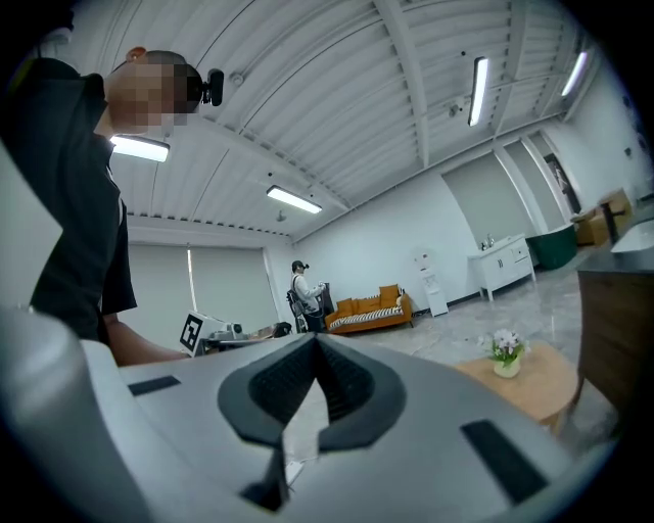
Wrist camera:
The depth of the point at 378,322 is 2.58 metres.
The depth of the point at 444,262 is 2.47 metres.
The depth of the point at 258,134 is 1.38 metres.
The depth of the point at 411,240 is 2.84 metres.
The depth of the point at 427,353 is 1.38 metres.
The depth of the point at 242,162 is 1.67 metres.
The vector from the point at 378,322 to the point at 368,278 has a length of 1.07 metres.
